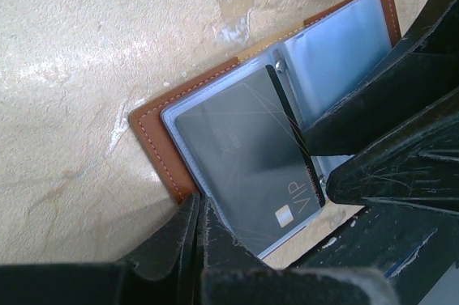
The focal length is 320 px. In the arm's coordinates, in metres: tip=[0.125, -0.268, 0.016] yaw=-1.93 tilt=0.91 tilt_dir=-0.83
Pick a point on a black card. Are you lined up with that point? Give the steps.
Black card: at (248, 154)
Spot straight below the gripper: (194, 200)
Error right in the picture ≈ 0.024 m
Error up in the picture ≈ 0.023 m
Picture right, in the arm's axes = (cos(yaw), sin(yaw)) = (cos(-1.93), sin(-1.93)) = (-0.352, -0.936)
Picture up, in the arm's axes = (-sin(yaw), cos(yaw)) = (0.936, -0.352)
Move = error right × picture right + error up × picture up = 0.024 × (-0.352, -0.936) + 0.023 × (0.936, -0.352) = (0.013, -0.031) m
Target = tip + move = (0.125, -0.268) + (0.013, -0.031) = (0.138, -0.299) m
Distance to move = √(0.013² + (-0.031)²) = 0.034 m
Lined up (within 0.02 m)? 0.034 ≥ 0.02, so no
